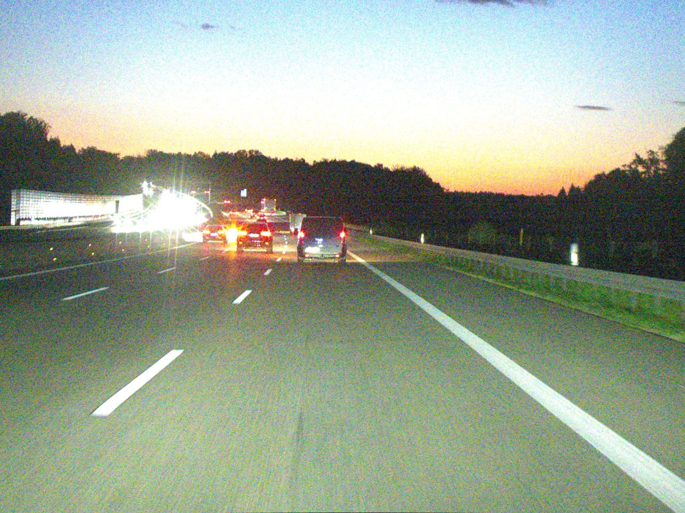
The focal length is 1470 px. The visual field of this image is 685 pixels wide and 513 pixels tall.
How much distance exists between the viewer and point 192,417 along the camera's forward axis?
38.9 ft

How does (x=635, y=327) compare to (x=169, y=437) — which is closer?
(x=169, y=437)

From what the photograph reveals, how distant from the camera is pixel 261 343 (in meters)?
19.6

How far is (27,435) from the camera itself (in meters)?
10.7

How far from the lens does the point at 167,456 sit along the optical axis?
32.5 ft

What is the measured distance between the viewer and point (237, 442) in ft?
34.7

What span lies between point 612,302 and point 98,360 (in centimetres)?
1649

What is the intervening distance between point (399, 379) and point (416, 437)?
4143 mm

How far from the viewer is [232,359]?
17087mm

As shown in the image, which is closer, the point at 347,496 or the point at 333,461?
the point at 347,496

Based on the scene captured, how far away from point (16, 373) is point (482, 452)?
658 cm

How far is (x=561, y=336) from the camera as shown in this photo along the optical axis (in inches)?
854

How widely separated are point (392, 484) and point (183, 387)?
5503 mm

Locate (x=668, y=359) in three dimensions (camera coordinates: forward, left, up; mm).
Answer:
(17973, -3992, -1256)

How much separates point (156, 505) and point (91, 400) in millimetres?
4979

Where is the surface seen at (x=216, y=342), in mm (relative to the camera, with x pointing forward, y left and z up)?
(19535, 1673, -1134)

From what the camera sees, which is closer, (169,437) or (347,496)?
(347,496)

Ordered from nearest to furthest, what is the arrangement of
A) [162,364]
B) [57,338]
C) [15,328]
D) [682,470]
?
[682,470] < [162,364] < [57,338] < [15,328]

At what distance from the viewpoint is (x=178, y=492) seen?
855 cm

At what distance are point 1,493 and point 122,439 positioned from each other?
2.20m

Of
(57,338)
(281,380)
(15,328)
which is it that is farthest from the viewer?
(15,328)

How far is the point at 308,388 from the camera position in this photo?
1415 centimetres

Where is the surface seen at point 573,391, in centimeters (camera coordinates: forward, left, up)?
(1425, -224, -131)
